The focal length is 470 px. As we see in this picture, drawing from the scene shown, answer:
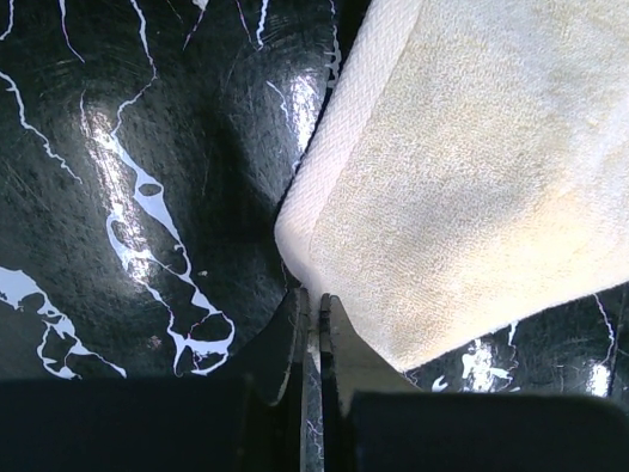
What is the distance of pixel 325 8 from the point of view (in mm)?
159

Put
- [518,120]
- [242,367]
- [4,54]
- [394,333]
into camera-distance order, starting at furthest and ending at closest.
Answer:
[394,333], [518,120], [4,54], [242,367]

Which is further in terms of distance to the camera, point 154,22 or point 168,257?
point 168,257

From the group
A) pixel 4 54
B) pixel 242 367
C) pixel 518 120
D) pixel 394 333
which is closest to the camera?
pixel 242 367

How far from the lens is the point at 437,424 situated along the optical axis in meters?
0.039

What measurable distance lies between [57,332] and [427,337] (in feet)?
0.485

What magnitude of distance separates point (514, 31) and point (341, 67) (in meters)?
0.063

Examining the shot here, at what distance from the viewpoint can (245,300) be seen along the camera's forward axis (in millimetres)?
188

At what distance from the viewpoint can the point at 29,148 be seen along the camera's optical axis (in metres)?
0.154

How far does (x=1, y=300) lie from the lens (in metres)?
0.169

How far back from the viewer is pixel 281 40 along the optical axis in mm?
159

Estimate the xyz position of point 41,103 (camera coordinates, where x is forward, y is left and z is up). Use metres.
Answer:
(0.151, 0.088, 0.043)

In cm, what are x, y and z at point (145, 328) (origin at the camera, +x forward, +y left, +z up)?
(18.3, 6.7, -3.6)

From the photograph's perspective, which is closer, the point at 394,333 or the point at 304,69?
the point at 304,69

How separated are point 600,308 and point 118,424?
0.831 feet

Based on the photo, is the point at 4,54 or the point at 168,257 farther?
the point at 168,257

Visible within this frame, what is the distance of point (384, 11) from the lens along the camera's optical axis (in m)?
0.158

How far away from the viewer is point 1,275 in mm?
166

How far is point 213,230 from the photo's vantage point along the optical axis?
176mm

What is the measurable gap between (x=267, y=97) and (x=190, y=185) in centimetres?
4.2

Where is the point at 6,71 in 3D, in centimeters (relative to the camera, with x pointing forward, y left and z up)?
(14.6, 9.6, 5.1)

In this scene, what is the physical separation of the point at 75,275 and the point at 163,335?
4.0 cm

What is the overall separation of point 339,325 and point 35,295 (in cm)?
12.0
